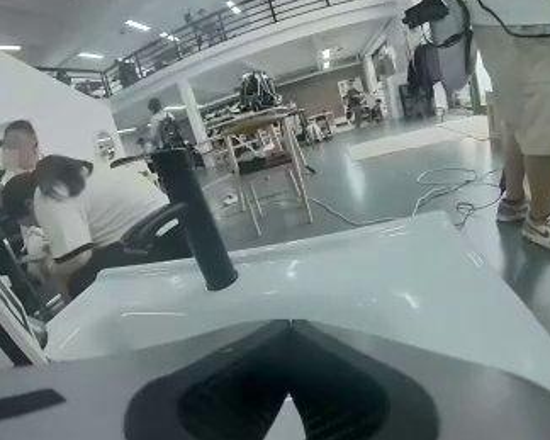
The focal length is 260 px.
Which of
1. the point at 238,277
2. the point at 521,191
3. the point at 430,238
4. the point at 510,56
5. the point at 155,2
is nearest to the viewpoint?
the point at 430,238

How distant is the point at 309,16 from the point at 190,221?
5.73 meters

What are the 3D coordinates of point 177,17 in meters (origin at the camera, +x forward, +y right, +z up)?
(4.531, -2.251, 4.383)

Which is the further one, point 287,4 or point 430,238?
point 287,4

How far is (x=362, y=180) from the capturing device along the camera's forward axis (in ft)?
6.50

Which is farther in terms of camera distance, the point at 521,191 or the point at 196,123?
the point at 196,123

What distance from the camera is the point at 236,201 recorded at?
2.44 m

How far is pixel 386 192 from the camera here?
161.1 cm

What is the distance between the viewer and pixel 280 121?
52.64 inches

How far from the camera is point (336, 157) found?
3.03 metres

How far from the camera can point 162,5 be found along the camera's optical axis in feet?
14.06

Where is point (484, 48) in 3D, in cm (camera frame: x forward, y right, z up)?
(50.6, 60.4, 48.8)

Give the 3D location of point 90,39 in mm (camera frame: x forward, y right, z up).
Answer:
(4523, -4450, 4083)

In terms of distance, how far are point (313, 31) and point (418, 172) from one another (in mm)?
4340

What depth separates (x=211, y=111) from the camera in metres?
5.45

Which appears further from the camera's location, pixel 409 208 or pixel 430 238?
pixel 409 208

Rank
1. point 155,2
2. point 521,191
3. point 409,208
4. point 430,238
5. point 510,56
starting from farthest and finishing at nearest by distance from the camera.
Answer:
point 155,2 → point 409,208 → point 521,191 → point 510,56 → point 430,238

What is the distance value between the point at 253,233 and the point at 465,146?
2059mm

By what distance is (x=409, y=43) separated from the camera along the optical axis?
3485mm

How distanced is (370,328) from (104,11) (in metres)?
7.21

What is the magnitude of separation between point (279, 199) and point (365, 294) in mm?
1897

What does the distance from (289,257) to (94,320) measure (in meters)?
0.30

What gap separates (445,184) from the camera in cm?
143.9
